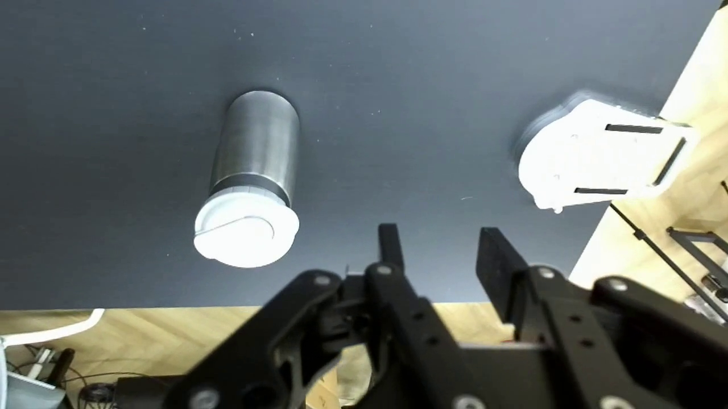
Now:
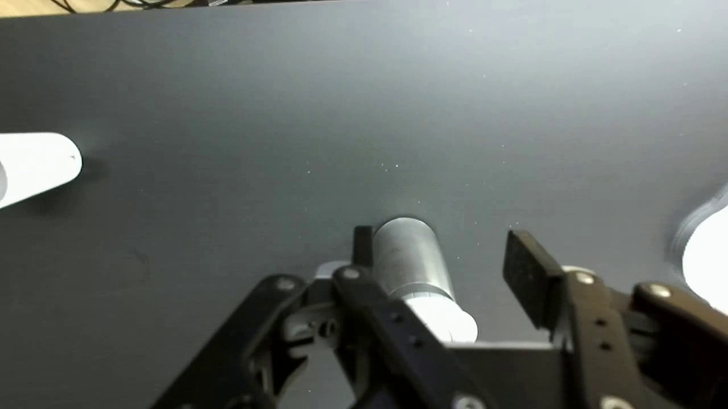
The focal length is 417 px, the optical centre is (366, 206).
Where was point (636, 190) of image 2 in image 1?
[496, 89]
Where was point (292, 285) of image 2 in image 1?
on the gripper
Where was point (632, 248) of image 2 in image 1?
[482, 143]
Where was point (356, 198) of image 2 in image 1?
[206, 63]
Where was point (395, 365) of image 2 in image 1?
on the gripper
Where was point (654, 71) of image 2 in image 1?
out of view
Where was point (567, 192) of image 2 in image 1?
[432, 83]
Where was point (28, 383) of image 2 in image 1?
out of view
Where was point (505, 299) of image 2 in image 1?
[362, 181]
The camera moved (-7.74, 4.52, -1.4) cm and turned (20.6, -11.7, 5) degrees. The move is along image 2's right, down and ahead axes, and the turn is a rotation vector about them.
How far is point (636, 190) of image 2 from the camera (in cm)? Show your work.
Same point in image 1: (496, 89)
Lens distortion: small
Corrected for the turn = (496, 89) rotated by (-20.6, 11.7, -5) degrees = (585, 224)
Disparity in x = 585 - 636 = -51 px
Pixels from centre = 585 - 366 = 219 px
Depth = (focal length * move right - pixels from centre * move ahead) / disparity = (417 * (-7.74) - 219 * (-1.4)) / (-51) = (-3227.58 - (-306.6)) / (-51) = -2920.98 / (-51) = 57.3 cm
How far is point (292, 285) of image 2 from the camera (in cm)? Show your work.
Same point in image 1: it moves with the camera, so can't triangulate
Depth by eye ~ 11.6 cm
